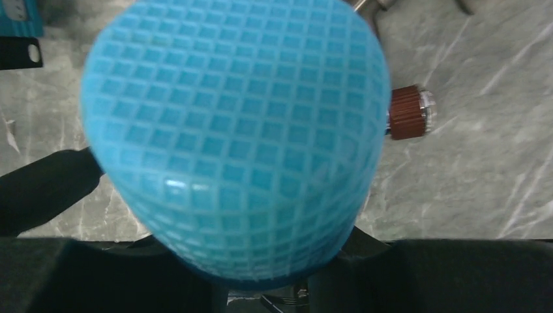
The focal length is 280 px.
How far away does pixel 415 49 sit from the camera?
0.687 feet

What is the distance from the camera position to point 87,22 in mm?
217

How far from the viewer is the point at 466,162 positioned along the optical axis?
0.240m

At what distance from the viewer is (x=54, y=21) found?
219 mm

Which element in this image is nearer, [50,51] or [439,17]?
[439,17]

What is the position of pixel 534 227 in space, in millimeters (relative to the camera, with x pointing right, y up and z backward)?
(234, -67, -259)

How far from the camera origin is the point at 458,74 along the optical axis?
0.214m

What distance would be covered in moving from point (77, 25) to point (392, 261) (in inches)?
10.92

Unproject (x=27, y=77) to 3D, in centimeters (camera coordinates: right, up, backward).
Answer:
(-21.6, 6.5, -23.7)

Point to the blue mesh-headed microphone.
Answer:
[235,137]

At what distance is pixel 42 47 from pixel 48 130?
72 millimetres

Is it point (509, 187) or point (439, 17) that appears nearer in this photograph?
point (439, 17)

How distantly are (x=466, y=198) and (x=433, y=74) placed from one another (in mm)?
118

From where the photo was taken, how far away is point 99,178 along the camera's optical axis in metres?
0.140

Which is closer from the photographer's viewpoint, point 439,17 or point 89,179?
point 89,179

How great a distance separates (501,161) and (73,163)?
30.3 centimetres

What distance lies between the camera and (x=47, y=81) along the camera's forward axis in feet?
0.777

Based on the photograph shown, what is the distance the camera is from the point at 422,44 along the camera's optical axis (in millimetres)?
208
